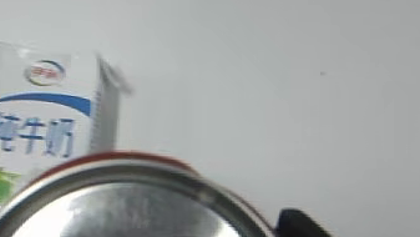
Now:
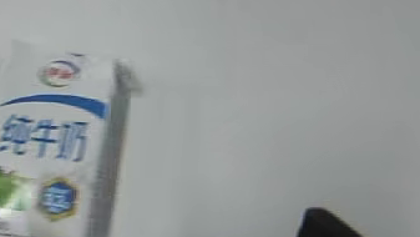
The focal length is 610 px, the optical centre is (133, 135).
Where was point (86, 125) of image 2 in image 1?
[73, 122]
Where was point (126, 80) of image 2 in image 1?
[111, 77]
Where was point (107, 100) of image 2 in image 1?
[93, 97]
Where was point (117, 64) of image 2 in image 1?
[101, 62]
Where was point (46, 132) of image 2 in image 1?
[33, 129]
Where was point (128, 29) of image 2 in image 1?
[111, 30]
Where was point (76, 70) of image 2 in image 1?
[61, 69]
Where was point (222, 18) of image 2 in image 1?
[201, 16]
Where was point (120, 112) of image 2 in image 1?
[107, 108]
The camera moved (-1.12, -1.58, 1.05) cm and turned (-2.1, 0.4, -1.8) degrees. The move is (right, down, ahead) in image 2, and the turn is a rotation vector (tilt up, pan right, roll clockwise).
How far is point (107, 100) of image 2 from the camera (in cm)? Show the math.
Match in image 1: (93, 97)
Lens distortion: small
With the camera's turn undone = (93, 97) rotated by (2.1, -0.4, 1.8) degrees = (90, 73)
Shift in y = 73 - 100 = -27 px
Pixels from centre = 73 - 135 = -62 px
Depth = (focal length × move down - pixels from centre × move ahead) / shift = (610 × (-1.58) - (-62) × 1.05) / (-27) = (-963.8 - (-65.1)) / (-27) = -898.7 / (-27) = 33.3 cm
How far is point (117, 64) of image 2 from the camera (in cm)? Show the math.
Match in image 1: (101, 62)
Lens distortion: small
With the camera's turn undone = (101, 62) rotated by (2.1, -0.4, 1.8) degrees = (99, 38)
Shift in y = 38 - 64 = -26 px
Pixels from centre = 38 - 135 = -97 px
Depth = (focal length × move down - pixels from centre × move ahead) / shift = (610 × (-1.58) - (-97) × 1.05) / (-26) = (-963.8 - (-101.85)) / (-26) = -861.95 / (-26) = 33.2 cm
